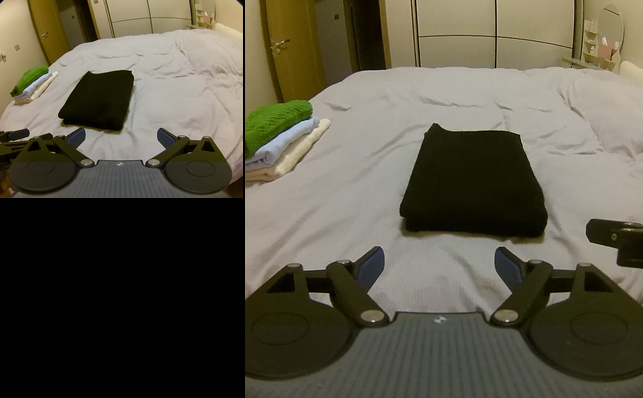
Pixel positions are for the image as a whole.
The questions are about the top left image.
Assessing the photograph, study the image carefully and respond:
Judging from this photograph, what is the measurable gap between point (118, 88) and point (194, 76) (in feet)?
1.15

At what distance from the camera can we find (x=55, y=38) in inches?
65.98

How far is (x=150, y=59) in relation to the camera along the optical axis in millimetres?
610

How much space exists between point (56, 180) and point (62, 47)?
8.378 ft

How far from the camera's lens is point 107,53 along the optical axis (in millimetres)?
770

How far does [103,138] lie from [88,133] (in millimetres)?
48

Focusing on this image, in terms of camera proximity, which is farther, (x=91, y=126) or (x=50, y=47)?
(x=50, y=47)

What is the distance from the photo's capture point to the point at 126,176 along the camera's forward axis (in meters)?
0.05

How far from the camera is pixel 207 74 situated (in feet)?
1.32

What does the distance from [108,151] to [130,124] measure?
0.302ft

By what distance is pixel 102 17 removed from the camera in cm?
168.6

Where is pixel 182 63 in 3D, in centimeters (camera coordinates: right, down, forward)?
(33.2, -21.2, 51.0)

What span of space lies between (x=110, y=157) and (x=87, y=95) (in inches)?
8.40

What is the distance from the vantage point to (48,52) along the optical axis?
1.60 meters

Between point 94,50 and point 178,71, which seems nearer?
point 178,71

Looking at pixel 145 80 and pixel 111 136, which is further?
pixel 145 80

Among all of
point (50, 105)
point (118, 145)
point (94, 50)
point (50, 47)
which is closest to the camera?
point (118, 145)

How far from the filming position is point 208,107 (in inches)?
10.34

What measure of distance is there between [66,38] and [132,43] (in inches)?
75.65

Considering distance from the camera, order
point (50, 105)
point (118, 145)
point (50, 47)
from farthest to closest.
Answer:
1. point (50, 47)
2. point (50, 105)
3. point (118, 145)

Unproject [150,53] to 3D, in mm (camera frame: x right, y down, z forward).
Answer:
(198, -321, 668)

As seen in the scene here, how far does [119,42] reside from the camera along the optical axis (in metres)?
1.00

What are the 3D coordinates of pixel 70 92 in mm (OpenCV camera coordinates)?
(-230, -49, 477)
